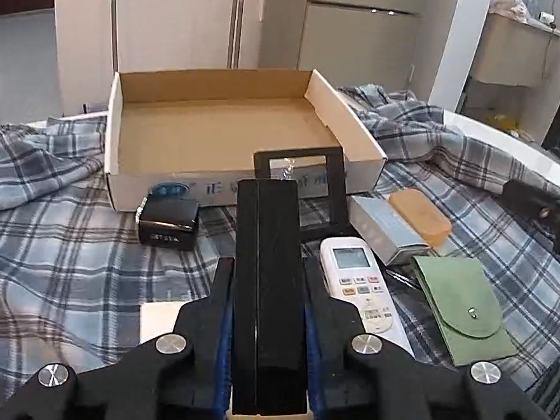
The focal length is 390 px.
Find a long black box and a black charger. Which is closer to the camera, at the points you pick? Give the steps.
Long black box: at (270, 265), depth ≈ 9.8 cm
Black charger: at (168, 225), depth ≈ 26.1 cm
Compare the depths: 9.8 < 26.1
Closer: long black box
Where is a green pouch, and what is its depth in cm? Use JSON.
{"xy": [461, 307], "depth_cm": 24.2}
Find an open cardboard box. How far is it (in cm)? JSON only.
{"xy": [216, 133], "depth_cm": 40.4}
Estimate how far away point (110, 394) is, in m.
0.061
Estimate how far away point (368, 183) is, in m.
0.355
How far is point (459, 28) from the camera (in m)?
1.598
